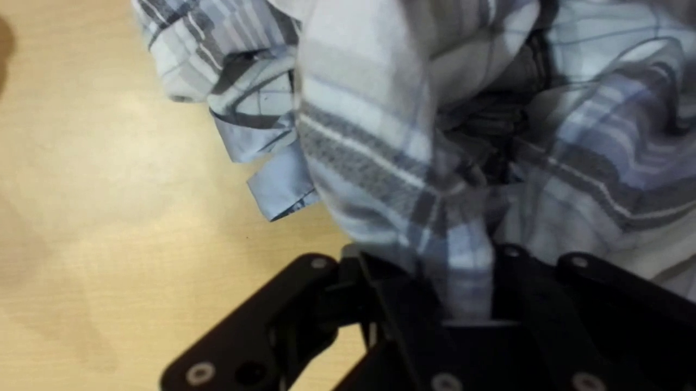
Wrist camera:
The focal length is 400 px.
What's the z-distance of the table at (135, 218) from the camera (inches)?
Roughly 11.4 inches.
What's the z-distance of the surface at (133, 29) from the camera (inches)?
Roughly 9.9 inches.
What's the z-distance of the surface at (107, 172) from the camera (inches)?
Roughly 11.1 inches.
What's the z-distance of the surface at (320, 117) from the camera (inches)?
Roughly 4.6 inches.
